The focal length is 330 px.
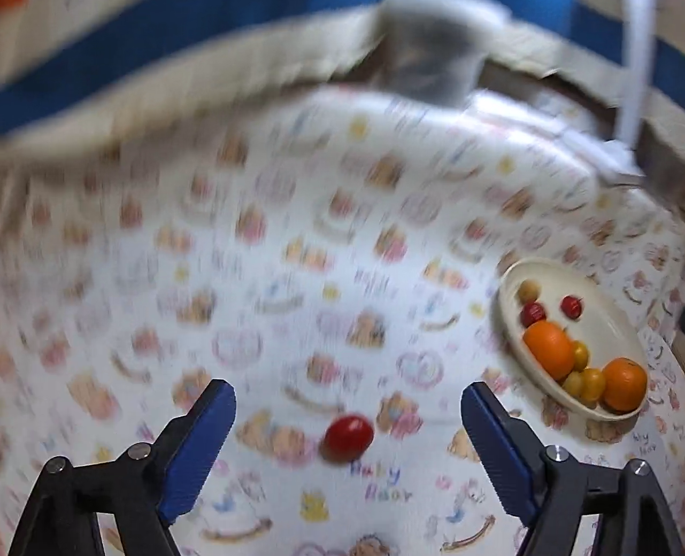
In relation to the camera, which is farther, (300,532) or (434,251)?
(434,251)

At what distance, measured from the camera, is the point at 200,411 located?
84 millimetres

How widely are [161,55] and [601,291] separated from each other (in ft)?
1.555

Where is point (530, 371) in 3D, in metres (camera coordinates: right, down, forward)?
(0.147, 0.072, 0.218)

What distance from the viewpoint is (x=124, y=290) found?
0.237 m

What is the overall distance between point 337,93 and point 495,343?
24.0 cm

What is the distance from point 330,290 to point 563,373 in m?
0.201

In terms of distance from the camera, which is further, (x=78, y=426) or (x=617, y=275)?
(x=617, y=275)

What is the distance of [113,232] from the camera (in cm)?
27.9

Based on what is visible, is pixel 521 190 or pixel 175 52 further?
pixel 521 190

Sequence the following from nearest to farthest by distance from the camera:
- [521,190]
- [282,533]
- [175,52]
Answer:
[282,533], [175,52], [521,190]

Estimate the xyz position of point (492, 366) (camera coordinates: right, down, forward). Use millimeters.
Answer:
(119, 69, 233)

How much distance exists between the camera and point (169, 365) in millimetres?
196

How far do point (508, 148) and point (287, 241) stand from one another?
0.706ft

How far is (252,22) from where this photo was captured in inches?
6.38

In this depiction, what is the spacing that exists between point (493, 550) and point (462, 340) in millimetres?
164

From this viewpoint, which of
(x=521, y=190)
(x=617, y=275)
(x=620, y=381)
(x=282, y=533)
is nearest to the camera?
(x=282, y=533)

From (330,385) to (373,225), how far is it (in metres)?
0.155

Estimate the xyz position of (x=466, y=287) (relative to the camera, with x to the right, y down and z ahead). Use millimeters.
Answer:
(119, 9, 299)

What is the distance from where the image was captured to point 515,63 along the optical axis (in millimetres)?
229

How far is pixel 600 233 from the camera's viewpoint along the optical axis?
28.6cm

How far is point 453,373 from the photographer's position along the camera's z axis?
22.4 cm

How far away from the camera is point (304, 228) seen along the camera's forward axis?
0.976 ft
